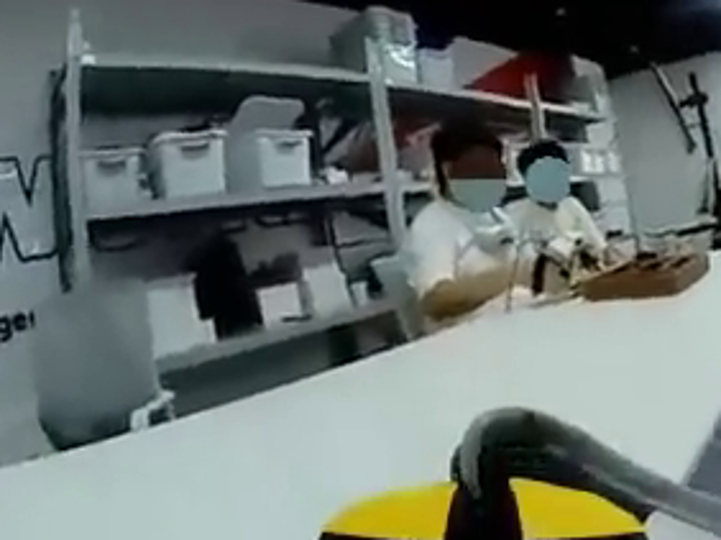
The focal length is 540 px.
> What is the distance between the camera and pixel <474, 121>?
Approx. 372 cm.
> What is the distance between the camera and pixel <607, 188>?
Approx. 460 cm.
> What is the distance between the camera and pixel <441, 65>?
Approx. 309 cm.
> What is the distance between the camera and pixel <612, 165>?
Approx. 433 cm.
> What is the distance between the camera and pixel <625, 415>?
Approx. 51 cm.
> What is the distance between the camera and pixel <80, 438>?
Approx. 143 cm.
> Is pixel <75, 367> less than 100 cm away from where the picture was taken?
No.
